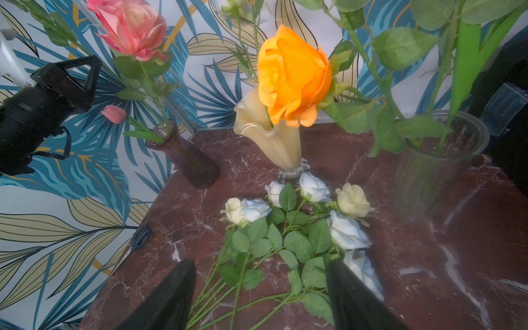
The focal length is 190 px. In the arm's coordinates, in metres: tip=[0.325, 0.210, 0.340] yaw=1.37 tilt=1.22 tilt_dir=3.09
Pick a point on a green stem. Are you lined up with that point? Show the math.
Green stem: at (285, 301)
Going straight down, the gripper lands at: (330, 319)
Offset right in the image ≈ -0.077 m
Offset up in the image ≈ 0.025 m
Image right, in the arm's axes = (cos(yaw), sin(yaw)) = (cos(1.37), sin(1.37)) = (0.199, 0.980)
Image up, in the arm's axes = (-sin(yaw), cos(yaw)) = (-0.980, 0.199)
Move = offset right × image right + offset up × image up = -0.077 × (0.199, 0.980) + 0.025 × (-0.980, 0.199) = (-0.040, -0.070) m
New position = tip + move = (0.325, 0.210) + (-0.040, -0.070) = (0.285, 0.140) m
Length of the move = √((-0.040)² + (-0.070)²) = 0.081 m
Lined up (within 0.02 m)? 0.081 ≥ 0.02, so no
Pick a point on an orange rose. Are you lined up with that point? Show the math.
Orange rose: at (294, 68)
Going straight down, the gripper lands at: (330, 319)
Offset right in the image ≈ 0.039 m (as if seen from straight overhead; perspective puts the point's pixel left of the landing spot)
Offset up in the image ≈ 0.105 m
Image right, in the arm's axes = (cos(yaw), sin(yaw)) = (cos(1.37), sin(1.37)) = (0.199, 0.980)
Image up, in the arm's axes = (-sin(yaw), cos(yaw)) = (-0.980, 0.199)
Move = offset right × image right + offset up × image up = 0.039 × (0.199, 0.980) + 0.105 × (-0.980, 0.199) = (-0.095, 0.059) m
New position = tip + move = (0.325, 0.210) + (-0.095, 0.059) = (0.230, 0.269) m
Length of the move = √((-0.095)² + 0.059²) = 0.112 m
Lined up (within 0.02 m)? 0.112 ≥ 0.02, so no
